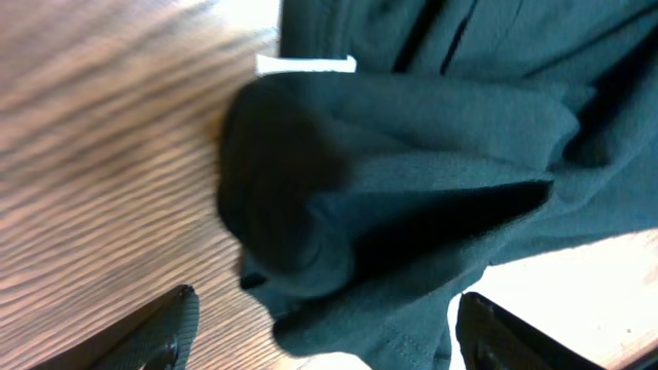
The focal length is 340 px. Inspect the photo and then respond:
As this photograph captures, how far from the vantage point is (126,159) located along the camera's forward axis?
12.5 cm

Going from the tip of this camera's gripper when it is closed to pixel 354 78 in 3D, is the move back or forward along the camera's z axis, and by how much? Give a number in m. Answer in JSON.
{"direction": "forward", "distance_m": 0.021}

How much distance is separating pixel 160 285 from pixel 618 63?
0.747 ft

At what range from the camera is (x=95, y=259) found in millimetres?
136

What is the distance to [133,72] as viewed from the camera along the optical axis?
0.115 meters

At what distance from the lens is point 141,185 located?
0.129 m

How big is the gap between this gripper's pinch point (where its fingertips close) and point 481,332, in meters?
0.041

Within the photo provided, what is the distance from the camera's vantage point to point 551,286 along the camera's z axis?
212 millimetres

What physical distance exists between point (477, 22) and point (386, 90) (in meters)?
0.050

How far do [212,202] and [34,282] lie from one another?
7.7 cm

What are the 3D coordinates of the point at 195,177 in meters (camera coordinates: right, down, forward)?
(-0.054, -0.003, 0.133)

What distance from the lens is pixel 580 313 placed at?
0.231 meters

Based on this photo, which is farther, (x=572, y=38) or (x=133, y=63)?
(x=572, y=38)

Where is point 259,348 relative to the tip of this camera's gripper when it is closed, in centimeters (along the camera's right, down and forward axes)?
(-3.6, 5.2, 7.8)

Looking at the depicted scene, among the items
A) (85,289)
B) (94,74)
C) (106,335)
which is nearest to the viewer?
(106,335)

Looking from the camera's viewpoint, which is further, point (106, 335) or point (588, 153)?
point (588, 153)

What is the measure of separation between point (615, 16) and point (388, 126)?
0.406 ft

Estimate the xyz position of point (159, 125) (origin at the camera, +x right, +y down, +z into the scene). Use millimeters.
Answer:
(-63, -22, 123)

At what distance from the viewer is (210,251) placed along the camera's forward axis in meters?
0.147

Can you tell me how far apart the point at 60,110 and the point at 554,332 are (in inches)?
12.03

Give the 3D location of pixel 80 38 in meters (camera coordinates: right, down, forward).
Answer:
(-0.081, -0.048, 0.108)

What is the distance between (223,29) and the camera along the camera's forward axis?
0.116m

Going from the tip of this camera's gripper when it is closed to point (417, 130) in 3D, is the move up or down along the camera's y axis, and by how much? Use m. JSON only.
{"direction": "up", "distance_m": 0.053}

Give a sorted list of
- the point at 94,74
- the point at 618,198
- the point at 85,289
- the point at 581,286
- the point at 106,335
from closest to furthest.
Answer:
the point at 106,335, the point at 94,74, the point at 85,289, the point at 618,198, the point at 581,286

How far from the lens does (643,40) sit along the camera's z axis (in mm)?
150

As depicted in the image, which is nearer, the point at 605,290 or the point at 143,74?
the point at 143,74

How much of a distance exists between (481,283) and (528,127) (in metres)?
0.108
